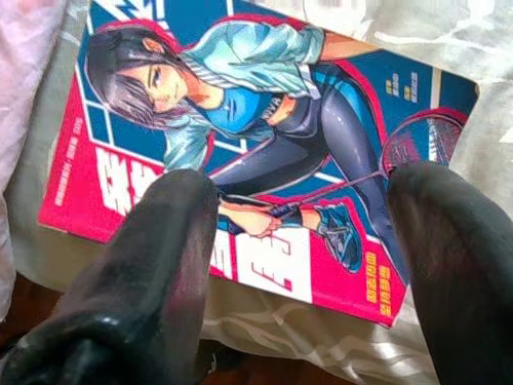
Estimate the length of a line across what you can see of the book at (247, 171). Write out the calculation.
True span ≈ 14.8 cm
Edges: (218, 275), (292, 19)
Span in pixels = √((292 - 218)² + (275 - 19)²) = 266 px
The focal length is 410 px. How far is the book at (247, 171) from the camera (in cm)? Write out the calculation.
Distance from the camera = focal length × true span / span in pixels = 410 × 14.8 / 266 = 22.8 cm
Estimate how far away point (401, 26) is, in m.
0.241
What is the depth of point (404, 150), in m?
0.235
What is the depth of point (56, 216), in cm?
22.4
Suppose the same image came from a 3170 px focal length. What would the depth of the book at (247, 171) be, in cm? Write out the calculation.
Distance from the camera = focal length × true span / span in pixels = 3170 × 14.8 / 266 = 176.4 cm
